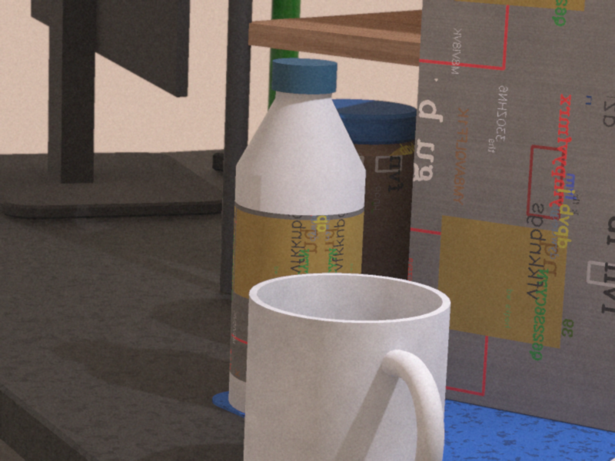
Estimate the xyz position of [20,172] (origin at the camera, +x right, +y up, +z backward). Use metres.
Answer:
(-0.223, 0.045, -1.361)

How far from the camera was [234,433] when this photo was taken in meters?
0.796

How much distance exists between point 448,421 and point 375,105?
17.7 cm

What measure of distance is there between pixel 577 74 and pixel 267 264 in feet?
0.542

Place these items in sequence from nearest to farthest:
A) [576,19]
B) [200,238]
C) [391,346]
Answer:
[391,346]
[576,19]
[200,238]

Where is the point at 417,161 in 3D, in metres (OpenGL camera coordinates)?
(0.052, 0.033, -0.841)

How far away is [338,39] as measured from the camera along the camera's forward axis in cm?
97.7

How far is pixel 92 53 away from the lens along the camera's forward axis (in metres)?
1.309

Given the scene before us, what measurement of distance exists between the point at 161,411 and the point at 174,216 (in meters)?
0.457

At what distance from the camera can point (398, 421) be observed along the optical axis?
0.676 m

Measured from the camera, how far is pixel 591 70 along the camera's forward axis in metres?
0.791

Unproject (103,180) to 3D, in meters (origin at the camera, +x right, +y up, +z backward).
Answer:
(-0.156, 0.039, -1.343)

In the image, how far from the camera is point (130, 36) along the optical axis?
1.206m

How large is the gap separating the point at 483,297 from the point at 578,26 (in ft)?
0.451

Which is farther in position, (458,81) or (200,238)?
(200,238)

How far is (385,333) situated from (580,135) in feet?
0.601

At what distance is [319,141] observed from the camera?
79.6 centimetres

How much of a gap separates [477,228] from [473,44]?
3.43 inches

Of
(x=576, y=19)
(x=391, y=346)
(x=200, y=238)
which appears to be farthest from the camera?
(x=200, y=238)

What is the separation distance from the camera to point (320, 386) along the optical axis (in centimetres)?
66.9

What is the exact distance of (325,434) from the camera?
67.2 cm

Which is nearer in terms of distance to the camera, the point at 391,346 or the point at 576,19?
the point at 391,346

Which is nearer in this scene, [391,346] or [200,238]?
[391,346]
